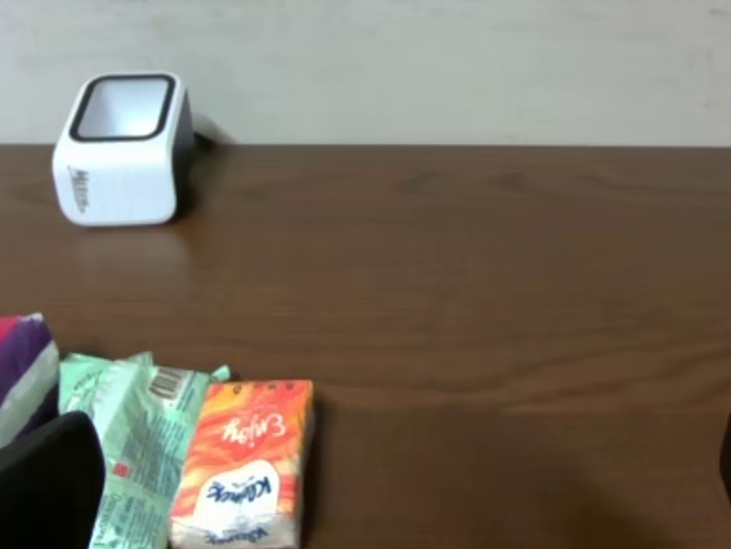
the small orange box located at (236, 513) distance from fingertips = 0.17 metres
remaining gripper advance to the teal packet located at (137, 396) = 0.15 metres
gripper lateral delta to the teal packet located at (137, 396) = Left 0.12 metres
